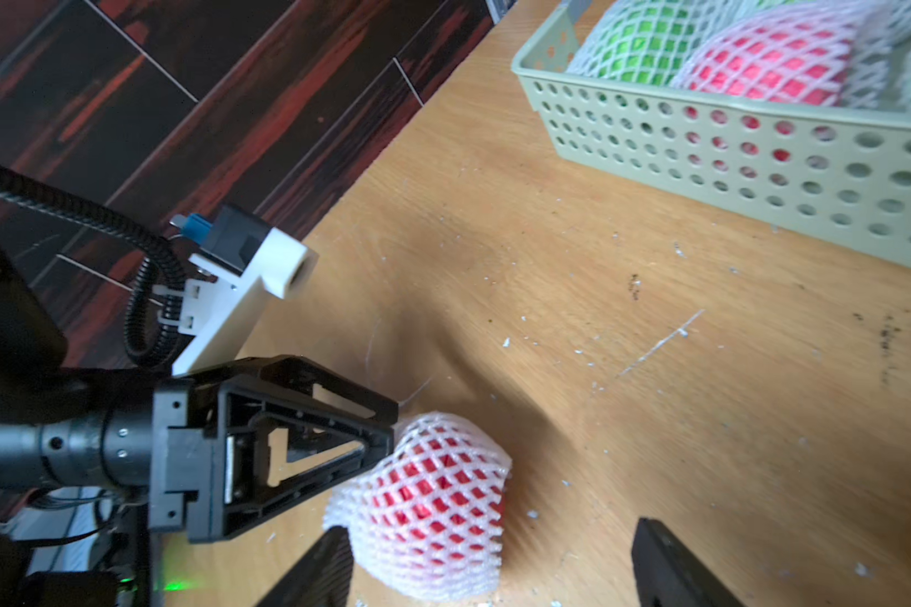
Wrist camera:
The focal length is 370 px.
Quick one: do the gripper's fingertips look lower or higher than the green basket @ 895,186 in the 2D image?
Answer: Lower.
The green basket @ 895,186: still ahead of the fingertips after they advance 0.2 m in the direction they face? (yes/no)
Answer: No.
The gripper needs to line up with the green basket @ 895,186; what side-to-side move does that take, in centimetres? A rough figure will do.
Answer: 17 cm to the right.
